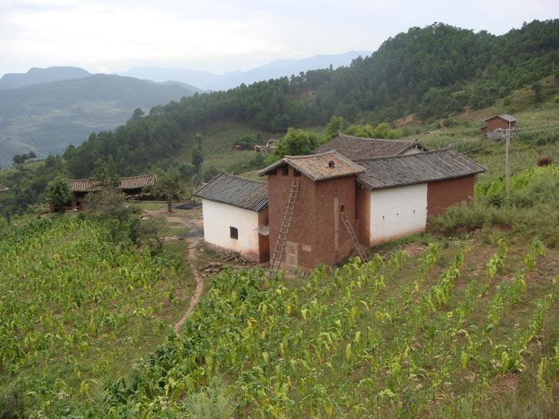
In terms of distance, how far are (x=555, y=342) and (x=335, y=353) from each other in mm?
4017

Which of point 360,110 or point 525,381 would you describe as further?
point 360,110

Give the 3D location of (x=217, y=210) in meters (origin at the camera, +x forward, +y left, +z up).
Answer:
(20.88, 2.64, -0.04)

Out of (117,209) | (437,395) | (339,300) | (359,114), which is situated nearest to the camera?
(437,395)

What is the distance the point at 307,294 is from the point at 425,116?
52896 mm

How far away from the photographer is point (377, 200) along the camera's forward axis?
57.1ft

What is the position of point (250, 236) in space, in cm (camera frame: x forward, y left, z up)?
(1931, 115, -106)

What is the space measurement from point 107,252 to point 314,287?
11.4 metres

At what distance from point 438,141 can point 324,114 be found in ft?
121

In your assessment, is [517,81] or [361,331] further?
[517,81]

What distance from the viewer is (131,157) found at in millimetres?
61875

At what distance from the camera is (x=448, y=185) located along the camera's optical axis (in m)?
19.5

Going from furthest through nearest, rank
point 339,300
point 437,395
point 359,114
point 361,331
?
point 359,114 > point 339,300 > point 361,331 > point 437,395

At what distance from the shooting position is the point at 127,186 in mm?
37094

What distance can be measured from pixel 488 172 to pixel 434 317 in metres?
23.0

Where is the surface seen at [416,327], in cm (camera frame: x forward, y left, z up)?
(1025, -288, -247)

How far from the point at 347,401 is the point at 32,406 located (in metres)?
6.55

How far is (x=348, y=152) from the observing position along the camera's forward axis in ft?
94.9

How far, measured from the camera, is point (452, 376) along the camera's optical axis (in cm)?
826

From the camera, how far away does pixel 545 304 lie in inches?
393

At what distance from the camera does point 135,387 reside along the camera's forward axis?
9.55 metres

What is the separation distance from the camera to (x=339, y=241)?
16906mm

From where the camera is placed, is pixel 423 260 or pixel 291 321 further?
pixel 423 260
